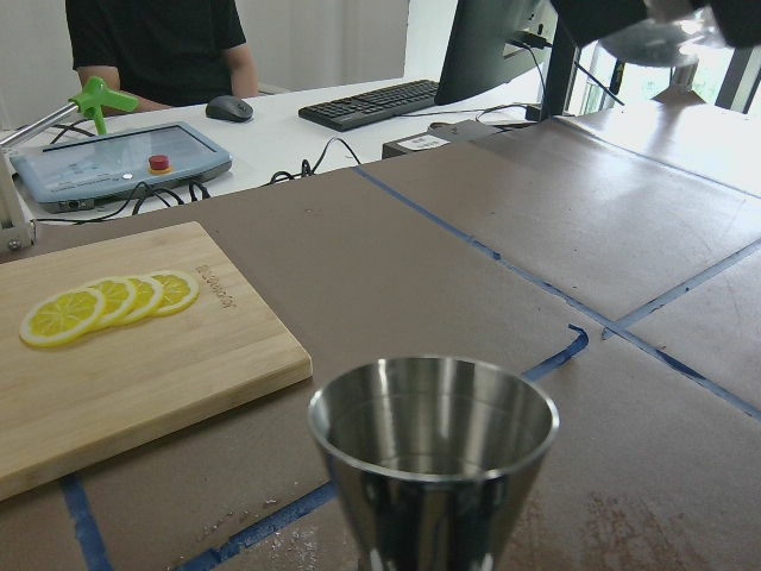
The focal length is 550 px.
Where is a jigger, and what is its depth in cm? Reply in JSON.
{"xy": [434, 443], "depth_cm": 14.5}
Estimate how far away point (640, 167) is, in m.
0.78
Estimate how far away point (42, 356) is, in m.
0.37
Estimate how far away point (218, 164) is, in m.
0.90
